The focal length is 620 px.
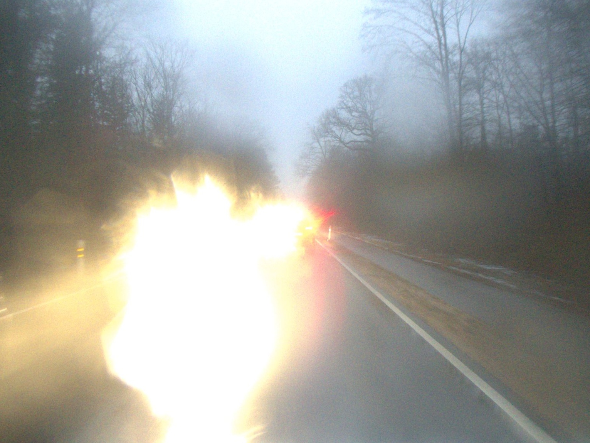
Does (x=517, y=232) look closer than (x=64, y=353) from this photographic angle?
No

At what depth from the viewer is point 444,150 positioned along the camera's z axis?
39290mm

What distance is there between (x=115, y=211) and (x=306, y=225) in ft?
47.4

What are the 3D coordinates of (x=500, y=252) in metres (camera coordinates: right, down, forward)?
(8.47, 1.22, 25.41)

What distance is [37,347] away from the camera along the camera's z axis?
22.1 feet

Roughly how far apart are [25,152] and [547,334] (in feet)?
77.3

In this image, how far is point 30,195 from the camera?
2791 centimetres

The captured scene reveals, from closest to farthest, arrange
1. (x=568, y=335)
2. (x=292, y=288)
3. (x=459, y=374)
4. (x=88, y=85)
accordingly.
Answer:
1. (x=459, y=374)
2. (x=568, y=335)
3. (x=292, y=288)
4. (x=88, y=85)

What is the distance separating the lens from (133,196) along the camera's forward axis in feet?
158

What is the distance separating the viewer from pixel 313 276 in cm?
2855

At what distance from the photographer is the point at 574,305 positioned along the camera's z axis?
39.9ft

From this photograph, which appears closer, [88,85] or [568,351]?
[568,351]

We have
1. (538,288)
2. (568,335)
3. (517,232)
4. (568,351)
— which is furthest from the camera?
(517,232)

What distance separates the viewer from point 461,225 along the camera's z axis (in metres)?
38.7

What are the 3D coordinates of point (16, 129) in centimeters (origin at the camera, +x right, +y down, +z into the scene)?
(-947, -299, 2139)

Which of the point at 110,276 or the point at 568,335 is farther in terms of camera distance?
the point at 110,276

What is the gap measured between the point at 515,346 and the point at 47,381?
5716 mm

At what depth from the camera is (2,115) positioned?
20991 mm

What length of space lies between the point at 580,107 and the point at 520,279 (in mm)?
5213

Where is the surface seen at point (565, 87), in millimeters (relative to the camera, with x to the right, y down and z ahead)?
(9329, -4401, 21240)

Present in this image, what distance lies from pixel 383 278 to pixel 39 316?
11784 millimetres

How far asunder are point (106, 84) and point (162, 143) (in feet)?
37.3

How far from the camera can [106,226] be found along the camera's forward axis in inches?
1475
